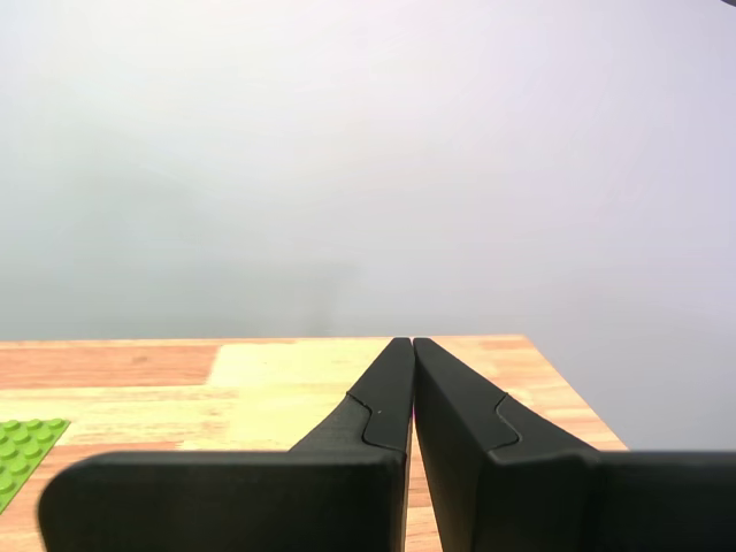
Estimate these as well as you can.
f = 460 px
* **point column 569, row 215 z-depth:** 1067 millimetres
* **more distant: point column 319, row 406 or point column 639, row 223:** point column 639, row 223
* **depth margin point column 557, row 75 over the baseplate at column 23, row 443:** 615 millimetres
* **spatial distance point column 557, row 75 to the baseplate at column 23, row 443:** 1058 millimetres
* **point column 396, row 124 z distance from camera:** 958 millimetres
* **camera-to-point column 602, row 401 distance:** 1257 millimetres
